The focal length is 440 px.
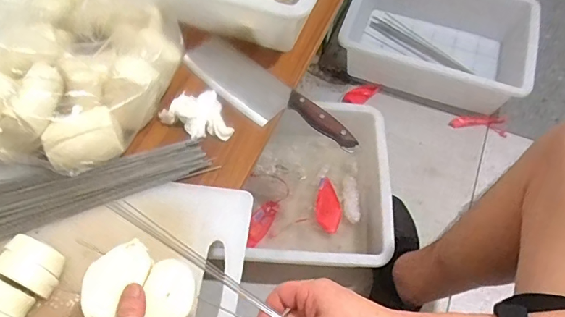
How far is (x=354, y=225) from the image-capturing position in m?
0.819

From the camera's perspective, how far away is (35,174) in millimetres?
560

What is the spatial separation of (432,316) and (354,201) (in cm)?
48.2

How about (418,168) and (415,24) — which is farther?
(415,24)

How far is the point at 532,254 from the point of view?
42.6 centimetres

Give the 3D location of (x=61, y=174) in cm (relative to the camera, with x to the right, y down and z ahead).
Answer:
(-27.9, 2.0, 55.9)

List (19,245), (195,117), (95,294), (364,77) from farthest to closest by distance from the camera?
1. (364,77)
2. (195,117)
3. (19,245)
4. (95,294)

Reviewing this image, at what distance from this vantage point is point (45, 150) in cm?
54.1

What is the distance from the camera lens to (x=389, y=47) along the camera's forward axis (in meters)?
1.084

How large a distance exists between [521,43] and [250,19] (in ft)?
2.523

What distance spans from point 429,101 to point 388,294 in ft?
1.643

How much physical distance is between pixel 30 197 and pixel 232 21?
0.360 m

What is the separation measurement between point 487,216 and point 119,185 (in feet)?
1.473

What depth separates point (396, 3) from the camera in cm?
109.7

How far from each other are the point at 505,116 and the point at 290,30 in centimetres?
61.7

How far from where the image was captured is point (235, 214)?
0.560 metres

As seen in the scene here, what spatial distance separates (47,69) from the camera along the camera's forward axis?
0.531 m

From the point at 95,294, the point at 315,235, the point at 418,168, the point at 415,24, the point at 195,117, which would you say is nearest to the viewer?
the point at 95,294

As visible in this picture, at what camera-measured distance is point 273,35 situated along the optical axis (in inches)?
26.30

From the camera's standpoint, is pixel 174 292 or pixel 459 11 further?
pixel 459 11

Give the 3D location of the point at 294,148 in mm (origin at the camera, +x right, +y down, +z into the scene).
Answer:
(24, -21, 900)

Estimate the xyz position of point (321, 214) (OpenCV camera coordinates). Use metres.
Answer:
(0.074, 0.105, 0.828)

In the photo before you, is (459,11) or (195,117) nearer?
(195,117)
